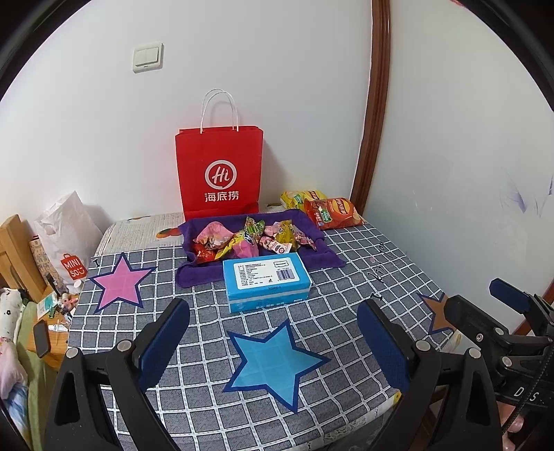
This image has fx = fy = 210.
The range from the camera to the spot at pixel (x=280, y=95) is 0.560 m.
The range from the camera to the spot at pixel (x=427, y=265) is 0.607 m.
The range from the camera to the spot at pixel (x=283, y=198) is 0.723 m.
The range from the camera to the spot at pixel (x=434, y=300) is 0.414 m.
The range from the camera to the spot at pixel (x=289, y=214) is 0.636 m.
